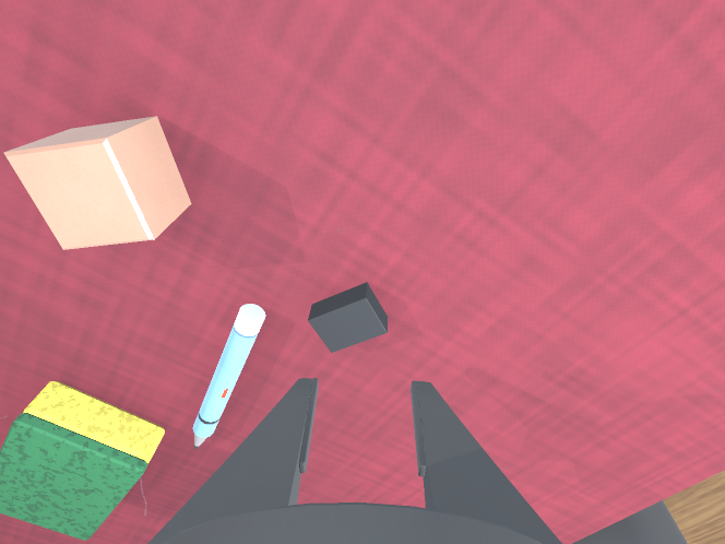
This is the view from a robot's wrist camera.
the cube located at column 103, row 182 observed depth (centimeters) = 11
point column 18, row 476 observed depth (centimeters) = 20
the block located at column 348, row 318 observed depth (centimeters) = 16
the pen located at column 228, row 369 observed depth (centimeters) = 17
